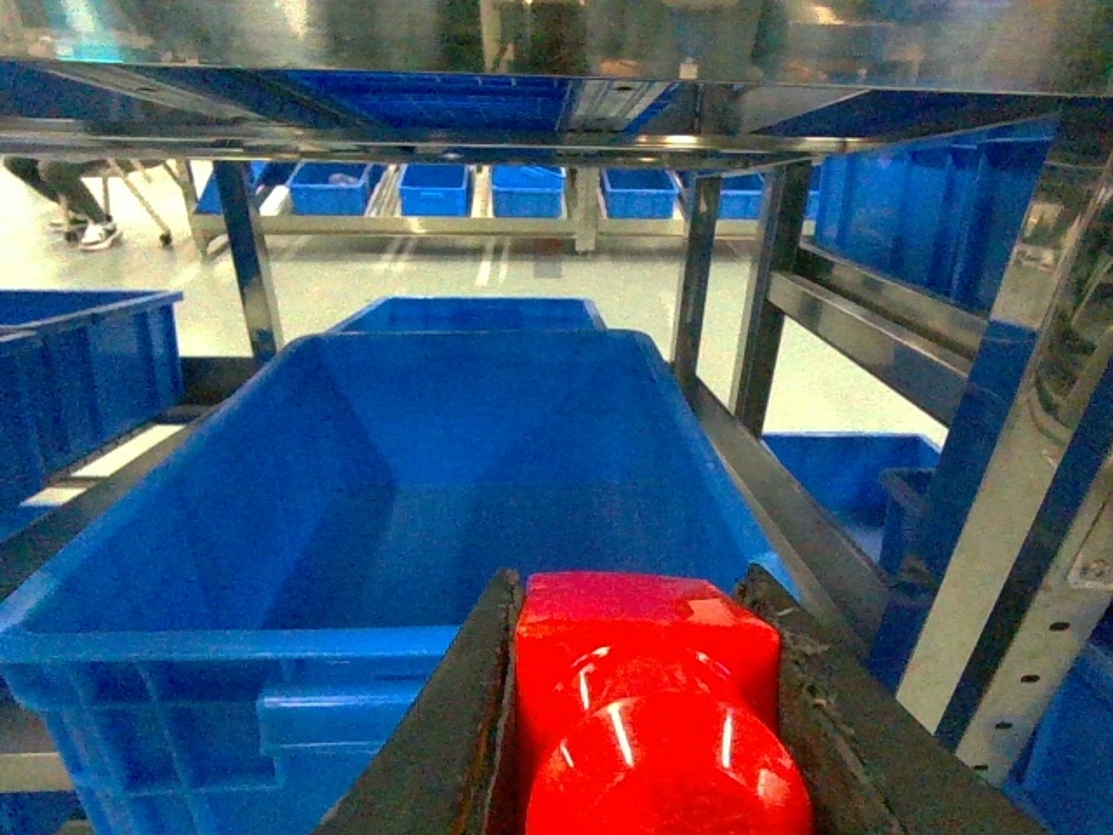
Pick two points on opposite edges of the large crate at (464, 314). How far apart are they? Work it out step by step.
Real span ≈ 32.9 cm
Edge pixels: (355, 314), (599, 314)
Span in the image = 599 - 355 = 244 px
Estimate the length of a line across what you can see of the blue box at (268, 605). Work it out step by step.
Real span ≈ 43.3 cm
Edge pixels: (50, 730), (671, 376)
Span in the image = √((671 - 50)² + (730 - 376)²) = 715 px
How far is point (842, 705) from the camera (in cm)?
7.2
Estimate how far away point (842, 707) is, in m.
0.072
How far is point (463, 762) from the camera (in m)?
0.065
